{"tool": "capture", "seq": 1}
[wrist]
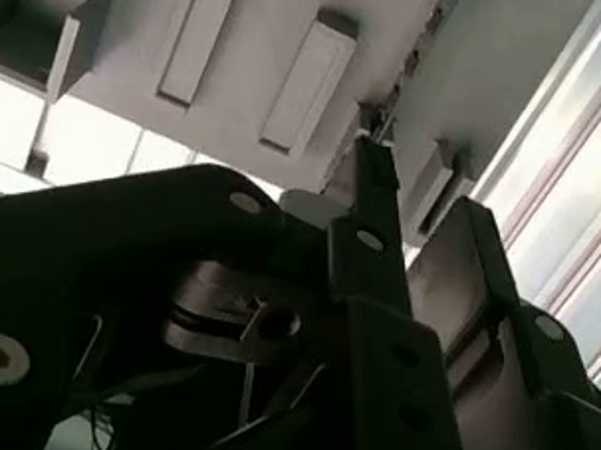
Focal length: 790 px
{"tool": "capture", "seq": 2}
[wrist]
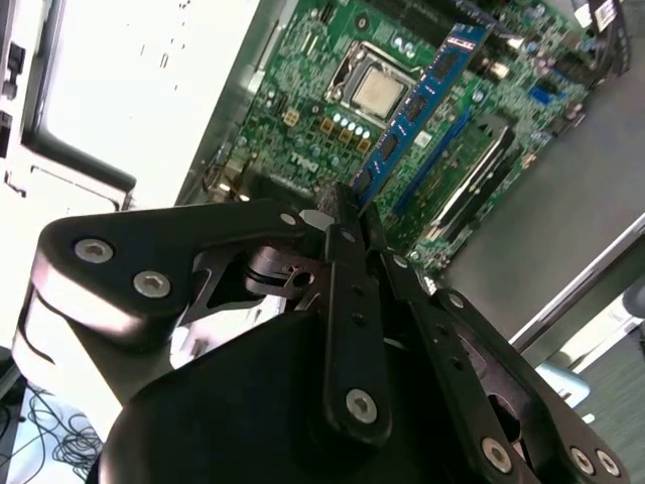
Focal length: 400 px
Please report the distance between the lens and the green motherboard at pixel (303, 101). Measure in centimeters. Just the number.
33.5
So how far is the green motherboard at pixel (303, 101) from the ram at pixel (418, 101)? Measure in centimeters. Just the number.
20.2
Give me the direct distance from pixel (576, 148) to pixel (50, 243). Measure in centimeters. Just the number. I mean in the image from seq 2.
36.4
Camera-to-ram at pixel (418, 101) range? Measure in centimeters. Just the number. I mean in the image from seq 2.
15.0
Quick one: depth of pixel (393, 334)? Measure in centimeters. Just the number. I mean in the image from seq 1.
9.8
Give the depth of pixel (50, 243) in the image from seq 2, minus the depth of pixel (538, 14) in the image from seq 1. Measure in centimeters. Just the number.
-22.1
